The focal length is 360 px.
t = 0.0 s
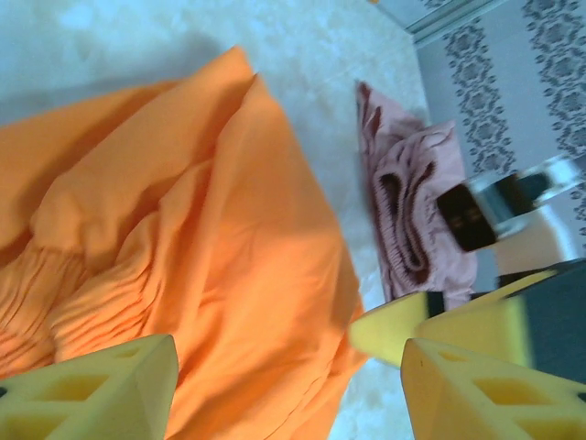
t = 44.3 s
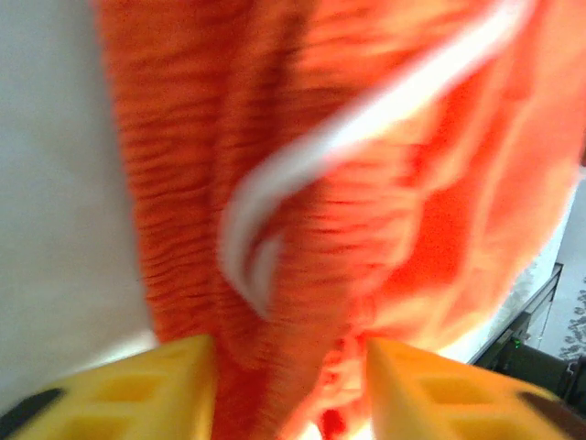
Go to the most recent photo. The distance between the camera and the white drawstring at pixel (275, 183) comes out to 7.8 centimetres.
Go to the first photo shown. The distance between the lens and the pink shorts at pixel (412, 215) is 42.7 centimetres.
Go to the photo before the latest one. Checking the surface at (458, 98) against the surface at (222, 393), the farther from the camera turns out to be the surface at (458, 98).
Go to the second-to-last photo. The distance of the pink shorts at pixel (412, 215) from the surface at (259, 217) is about 25.8 centimetres.
